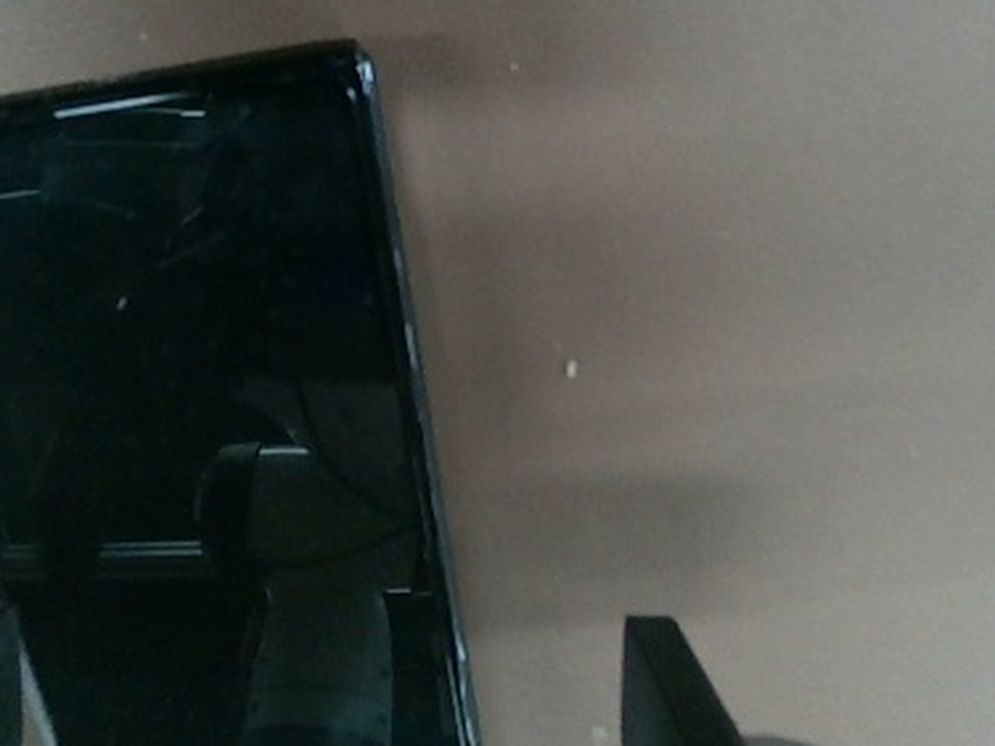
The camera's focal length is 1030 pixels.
Teleop question: on the wrist feed, do I drive up or down to aim at the phone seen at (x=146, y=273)?

up

You're trying to reach the phone. Move left or right?

left

What distance is the phone from the camera at (cm)?

14

